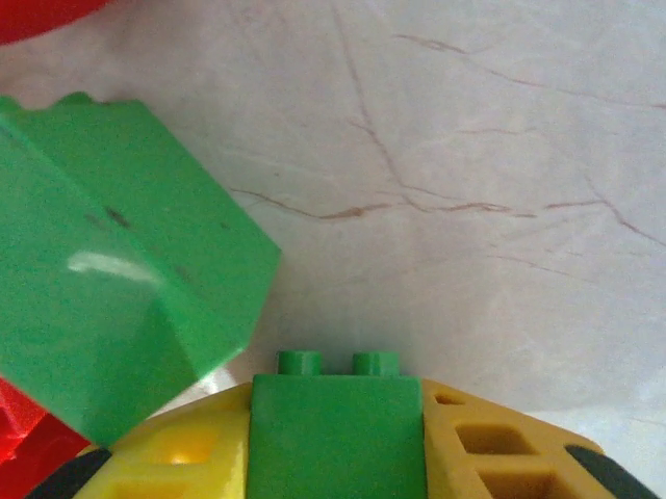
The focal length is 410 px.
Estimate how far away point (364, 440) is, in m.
0.069
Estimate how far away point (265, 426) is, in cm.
7.0
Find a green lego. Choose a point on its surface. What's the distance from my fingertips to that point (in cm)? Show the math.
Where the fingertips would meet: at (334, 404), depth ≈ 9.3 cm
Green lego: at (335, 437), depth ≈ 7.0 cm
Forward = object depth - fingertip depth = 7.0 - 9.3 = -2.3 cm
Right of the fingertips ≈ 0.0 cm
Down from the fingertips ≈ -0.3 cm
Total distance = √(forward² + right² + down²) = √((-2.3)² + 0.0² + (-0.3)²) = 2.3 cm
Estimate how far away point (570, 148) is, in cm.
7.1
